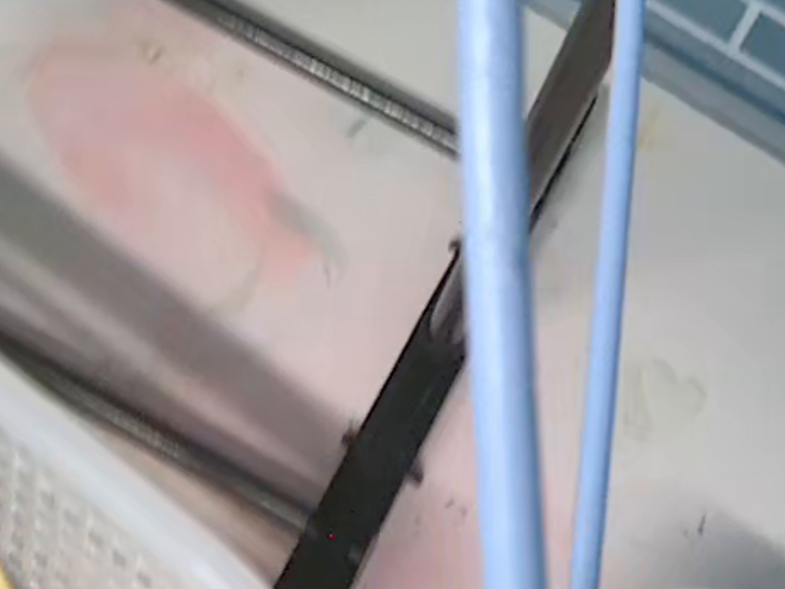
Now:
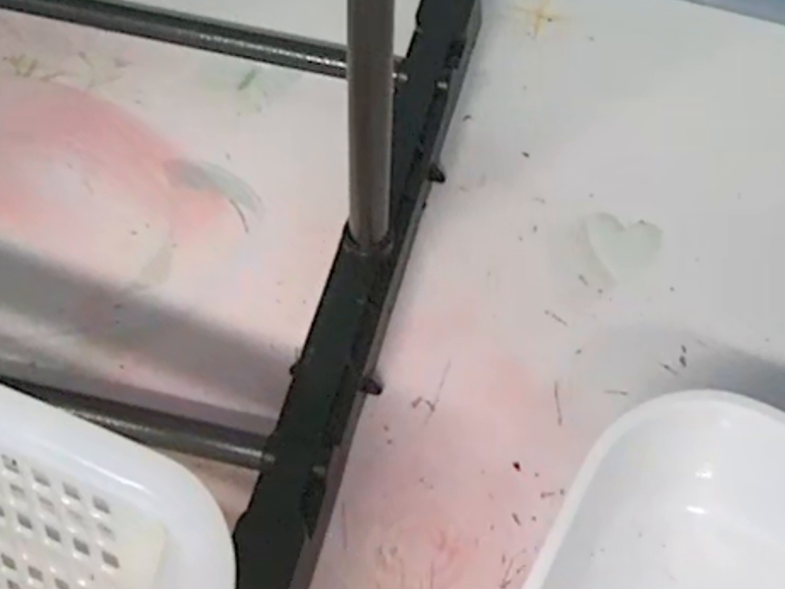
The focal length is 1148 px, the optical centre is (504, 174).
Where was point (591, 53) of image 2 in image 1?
[682, 187]
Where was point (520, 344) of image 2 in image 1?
[555, 470]
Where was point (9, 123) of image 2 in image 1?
[125, 107]
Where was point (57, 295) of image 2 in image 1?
[139, 300]
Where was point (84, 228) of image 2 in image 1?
[176, 238]
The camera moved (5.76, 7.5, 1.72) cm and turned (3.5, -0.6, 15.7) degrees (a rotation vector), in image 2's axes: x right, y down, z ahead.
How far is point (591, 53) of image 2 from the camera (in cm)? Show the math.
In image 1: (682, 187)
Lens distortion: small, but non-square pixels can throw off triangulation
Depth: about 58.7 cm
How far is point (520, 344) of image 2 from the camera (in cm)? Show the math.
In image 1: (555, 470)
Lens distortion: small, but non-square pixels can throw off triangulation
Depth: about 48.7 cm
